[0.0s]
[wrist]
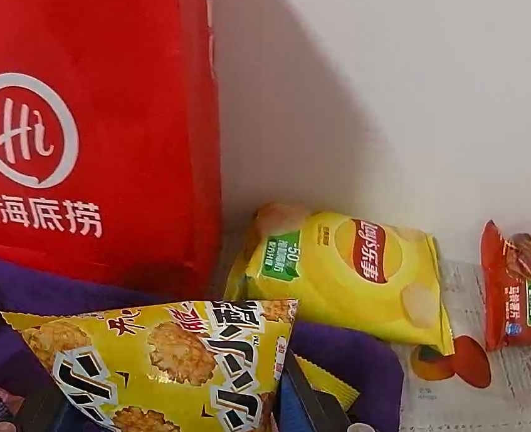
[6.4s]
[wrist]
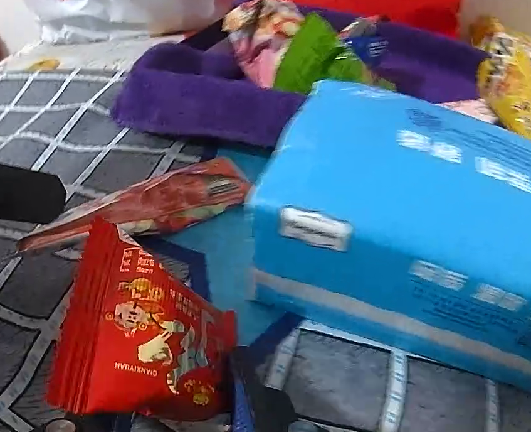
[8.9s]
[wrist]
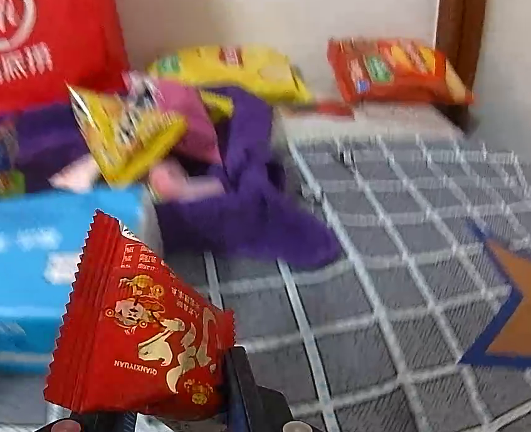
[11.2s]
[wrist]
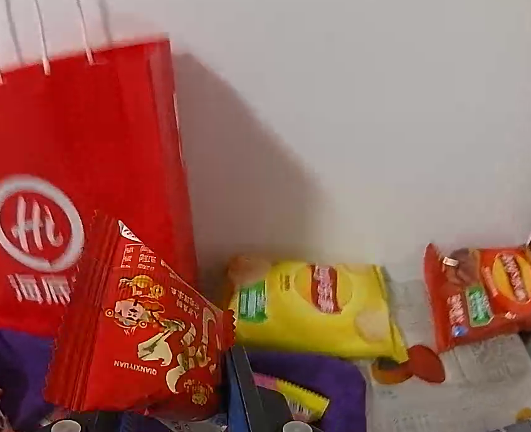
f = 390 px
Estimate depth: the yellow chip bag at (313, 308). Estimated at 13.9 inches.
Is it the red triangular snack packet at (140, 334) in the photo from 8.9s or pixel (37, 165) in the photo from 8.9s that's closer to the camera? The red triangular snack packet at (140, 334) in the photo from 8.9s is closer to the camera.
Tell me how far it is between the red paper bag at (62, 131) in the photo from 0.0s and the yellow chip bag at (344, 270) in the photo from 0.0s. Looks like 8.6 inches.
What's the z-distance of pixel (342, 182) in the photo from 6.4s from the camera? Estimated at 4.3 inches.
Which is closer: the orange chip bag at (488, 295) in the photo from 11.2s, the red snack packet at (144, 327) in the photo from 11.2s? Looks like the red snack packet.
